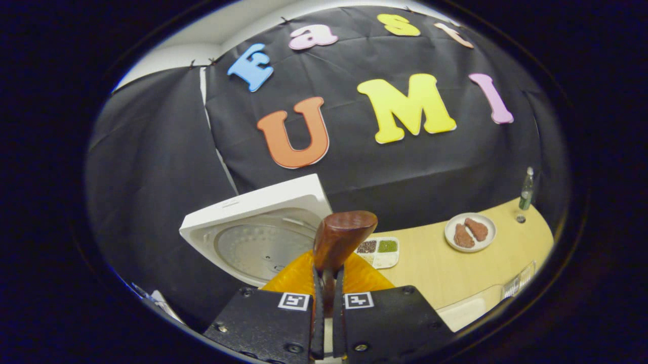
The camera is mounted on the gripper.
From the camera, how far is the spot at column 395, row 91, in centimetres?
49.0
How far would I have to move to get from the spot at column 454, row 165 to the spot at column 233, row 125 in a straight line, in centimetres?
95.6
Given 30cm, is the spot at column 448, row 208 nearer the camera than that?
No
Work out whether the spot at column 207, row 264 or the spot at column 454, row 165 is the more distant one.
spot at column 207, row 264
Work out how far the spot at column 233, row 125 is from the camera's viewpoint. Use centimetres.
58.8
